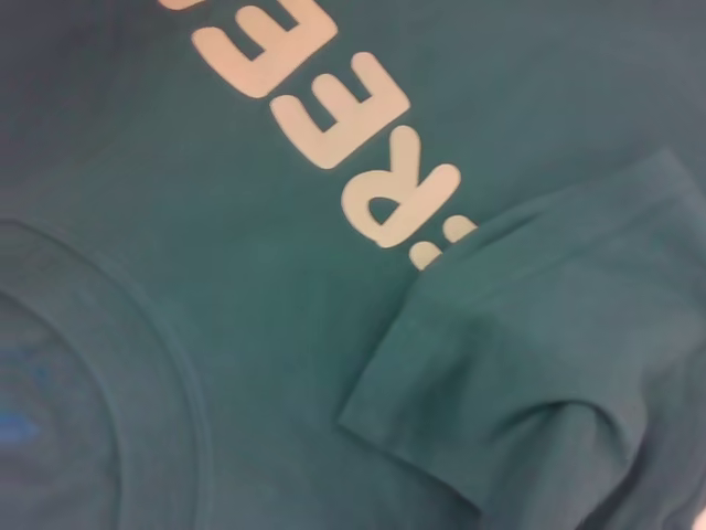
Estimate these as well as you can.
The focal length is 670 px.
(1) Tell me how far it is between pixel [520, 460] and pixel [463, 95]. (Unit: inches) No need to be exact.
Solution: 6 inches.
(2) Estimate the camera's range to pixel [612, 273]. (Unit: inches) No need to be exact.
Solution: 11 inches.
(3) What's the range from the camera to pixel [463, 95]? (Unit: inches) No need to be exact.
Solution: 11 inches.
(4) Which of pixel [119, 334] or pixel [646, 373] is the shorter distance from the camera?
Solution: Pixel [119, 334].
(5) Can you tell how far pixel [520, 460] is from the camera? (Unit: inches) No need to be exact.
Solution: 9 inches.
